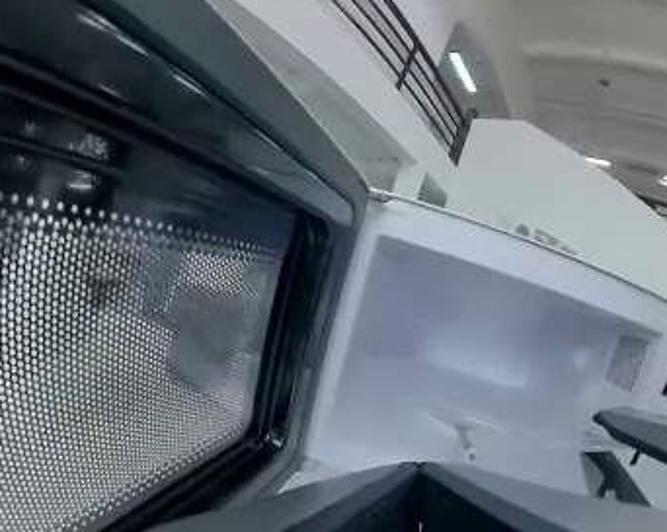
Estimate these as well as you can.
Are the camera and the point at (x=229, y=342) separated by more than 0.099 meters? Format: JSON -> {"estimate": true}
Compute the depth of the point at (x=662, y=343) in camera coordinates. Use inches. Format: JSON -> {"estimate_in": 5.9}
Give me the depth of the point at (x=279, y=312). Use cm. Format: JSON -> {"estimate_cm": 18.1}
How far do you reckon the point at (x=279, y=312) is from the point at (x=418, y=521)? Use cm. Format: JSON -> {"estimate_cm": 13.4}
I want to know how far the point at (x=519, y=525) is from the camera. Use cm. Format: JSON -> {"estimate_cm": 4.2}
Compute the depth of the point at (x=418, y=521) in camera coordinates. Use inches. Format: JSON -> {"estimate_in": 3.1}
